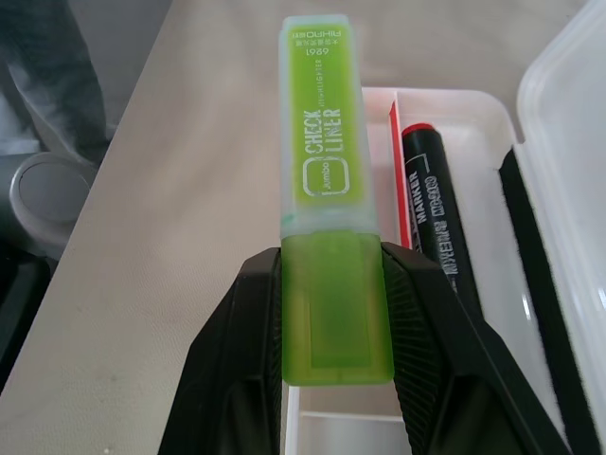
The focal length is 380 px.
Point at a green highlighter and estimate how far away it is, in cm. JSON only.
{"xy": [335, 322], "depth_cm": 8.2}
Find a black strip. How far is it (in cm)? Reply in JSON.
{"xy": [556, 353], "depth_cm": 12.8}
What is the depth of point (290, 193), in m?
0.097
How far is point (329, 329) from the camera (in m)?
0.082
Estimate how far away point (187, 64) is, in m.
0.204
